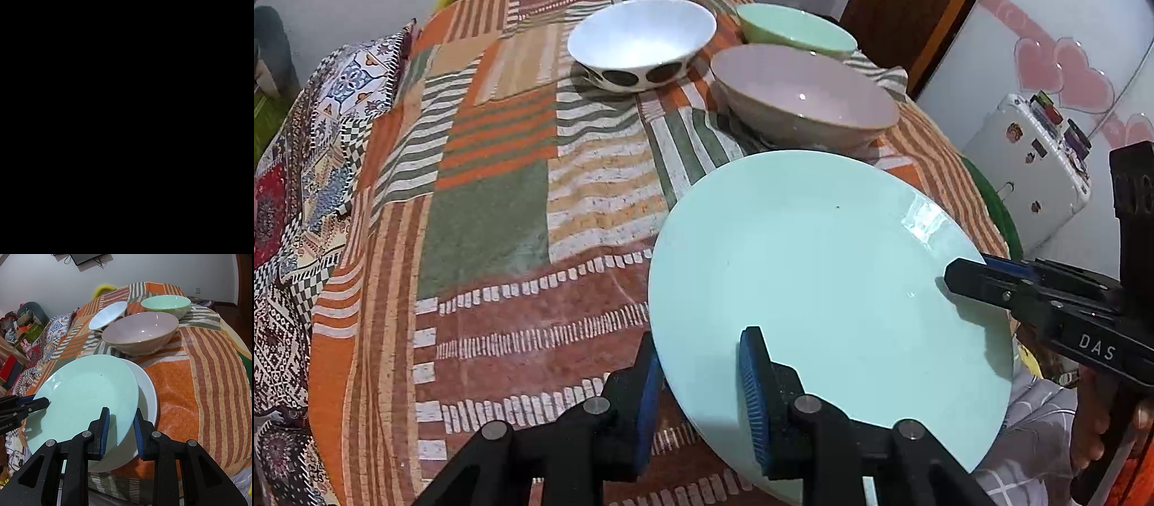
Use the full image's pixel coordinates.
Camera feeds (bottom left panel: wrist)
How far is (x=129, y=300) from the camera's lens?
518 mm

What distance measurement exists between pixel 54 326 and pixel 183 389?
881mm

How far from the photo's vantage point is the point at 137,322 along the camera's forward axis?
27.1cm

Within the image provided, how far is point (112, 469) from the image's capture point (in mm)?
120

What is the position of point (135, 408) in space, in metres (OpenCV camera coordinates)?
(0.009, 0.027, 0.112)

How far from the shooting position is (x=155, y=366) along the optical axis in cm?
19.7

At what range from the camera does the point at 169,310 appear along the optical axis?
0.234 meters

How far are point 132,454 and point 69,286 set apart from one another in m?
1.719

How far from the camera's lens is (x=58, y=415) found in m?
0.150

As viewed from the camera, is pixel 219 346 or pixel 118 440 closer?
pixel 118 440

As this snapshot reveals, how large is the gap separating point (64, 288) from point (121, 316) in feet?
4.812

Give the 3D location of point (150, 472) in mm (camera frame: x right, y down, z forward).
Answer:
(34, 119, 119)

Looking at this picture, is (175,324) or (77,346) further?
(77,346)

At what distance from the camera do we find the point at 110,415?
126 millimetres

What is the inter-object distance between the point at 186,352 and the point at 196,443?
178mm

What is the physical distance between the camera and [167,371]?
7.24 inches

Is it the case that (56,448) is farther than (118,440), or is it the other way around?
(118,440)
